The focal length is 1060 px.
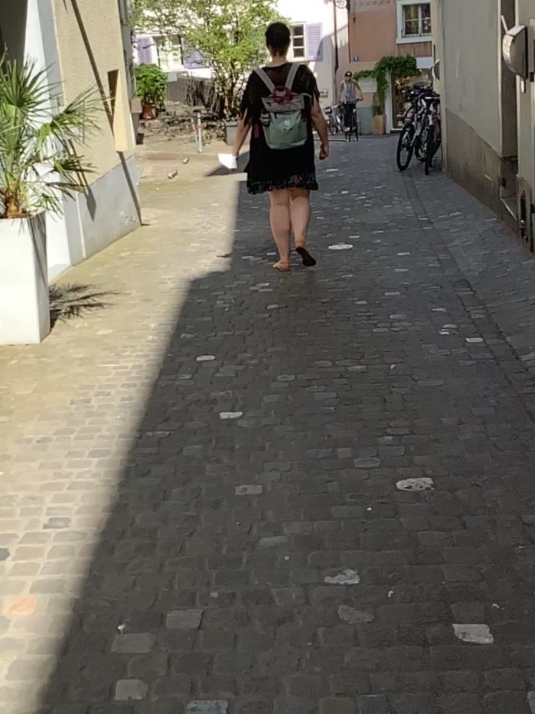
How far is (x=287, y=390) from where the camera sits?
4662 mm

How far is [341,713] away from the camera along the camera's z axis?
93.7 inches

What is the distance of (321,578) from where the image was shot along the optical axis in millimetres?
2965

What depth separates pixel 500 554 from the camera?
3.06 metres

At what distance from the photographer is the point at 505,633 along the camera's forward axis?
2661 millimetres

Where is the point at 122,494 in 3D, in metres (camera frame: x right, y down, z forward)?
(-0.49, 0.46, 3.59)

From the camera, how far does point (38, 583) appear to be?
299 centimetres

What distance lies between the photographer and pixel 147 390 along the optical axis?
473 cm

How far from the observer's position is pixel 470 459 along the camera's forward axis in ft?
12.3

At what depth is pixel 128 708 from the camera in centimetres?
242
